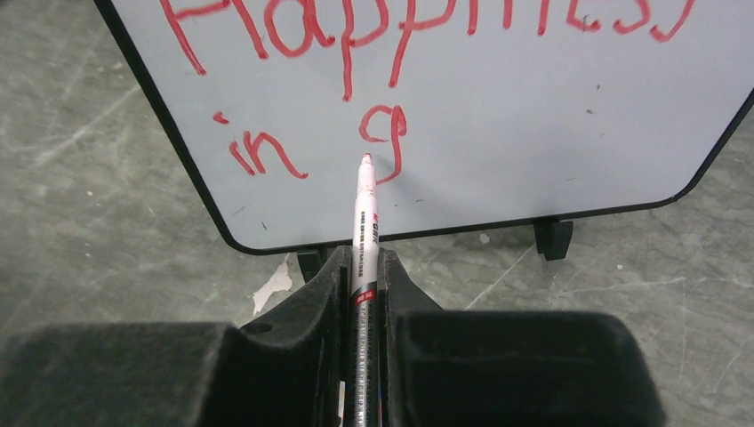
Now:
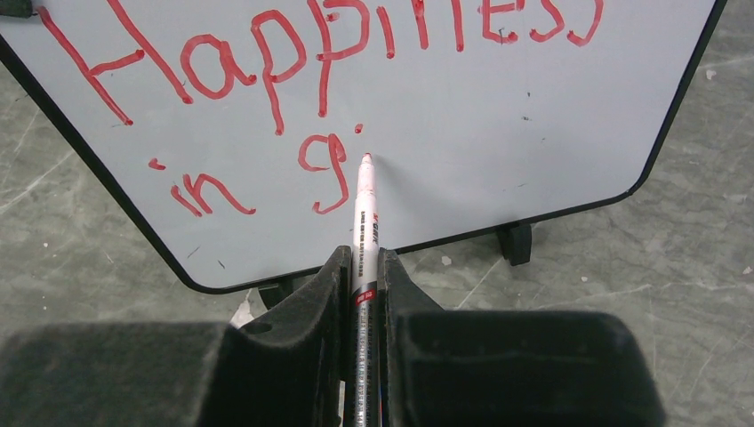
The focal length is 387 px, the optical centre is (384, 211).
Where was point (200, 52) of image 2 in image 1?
[285, 8]
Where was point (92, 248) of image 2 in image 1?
[135, 200]
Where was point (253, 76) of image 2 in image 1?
[332, 38]
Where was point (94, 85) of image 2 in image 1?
[175, 31]
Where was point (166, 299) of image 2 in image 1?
[206, 255]
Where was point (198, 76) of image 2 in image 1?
[278, 32]
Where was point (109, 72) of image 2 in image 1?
[193, 18]
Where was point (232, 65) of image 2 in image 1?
[313, 24]
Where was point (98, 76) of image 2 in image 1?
[181, 22]
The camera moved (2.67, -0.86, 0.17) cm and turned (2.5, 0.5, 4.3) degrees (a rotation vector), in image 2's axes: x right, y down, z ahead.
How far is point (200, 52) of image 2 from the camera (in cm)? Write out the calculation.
Same point in image 1: (285, 8)
Lens distortion: small
With the camera's turn undone = (285, 8) rotated by (-2.5, -0.5, -4.3) degrees = (269, 36)
Shift in x = 269 - 200 = 69 px
Pixels from centre = 269 - 384 = -115 px
Depth = (focal length · move right - pixels from centre · move ahead) / shift = (387 · 2.67 - (-115) · 0.17) / 69 = (1033.29 - (-19.55)) / 69 = 1052.84 / 69 = 15.3 cm
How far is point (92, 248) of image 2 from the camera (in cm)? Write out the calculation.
Same point in image 1: (135, 200)
Lens distortion: small
With the camera's turn undone = (135, 200) rotated by (-2.5, -0.5, -4.3) degrees = (131, 236)
Shift in x = 131 - 92 = 39 px
Pixels from centre = 131 - 384 = -253 px
Depth = (focal length · move right - pixels from centre · move ahead) / shift = (387 · 2.67 - (-253) · 0.17) / 39 = (1033.29 - (-43.01)) / 39 = 1076.3 / 39 = 27.6 cm
